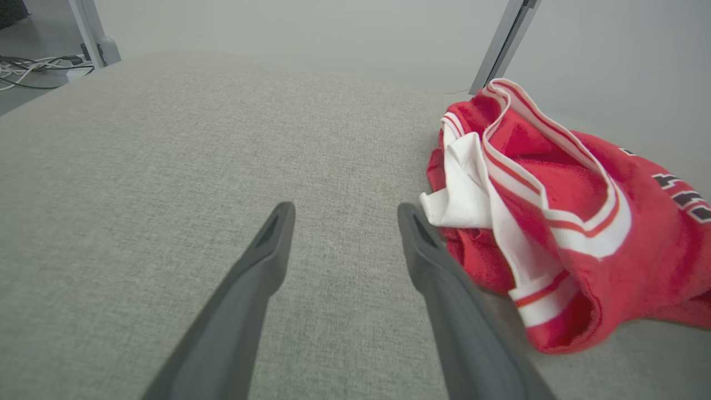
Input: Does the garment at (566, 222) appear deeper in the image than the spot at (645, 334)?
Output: nope
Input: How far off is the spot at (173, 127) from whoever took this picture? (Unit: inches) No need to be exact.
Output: 9
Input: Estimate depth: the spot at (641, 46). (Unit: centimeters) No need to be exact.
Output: 58
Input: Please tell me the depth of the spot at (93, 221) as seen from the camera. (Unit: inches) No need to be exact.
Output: 6
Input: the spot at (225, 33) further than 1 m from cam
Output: nope
